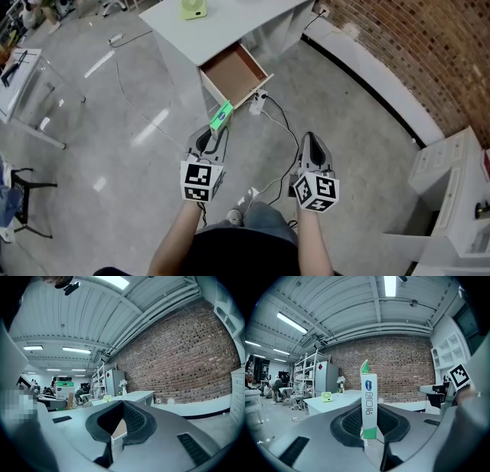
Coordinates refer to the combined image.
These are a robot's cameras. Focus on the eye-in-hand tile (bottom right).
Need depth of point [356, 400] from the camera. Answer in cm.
77.8 cm

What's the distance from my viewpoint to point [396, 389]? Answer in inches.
58.3 in

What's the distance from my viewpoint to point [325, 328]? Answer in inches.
59.9 in

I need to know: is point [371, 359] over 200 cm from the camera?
No

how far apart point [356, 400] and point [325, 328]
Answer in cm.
262.5 cm

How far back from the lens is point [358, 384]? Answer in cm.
172.4 cm

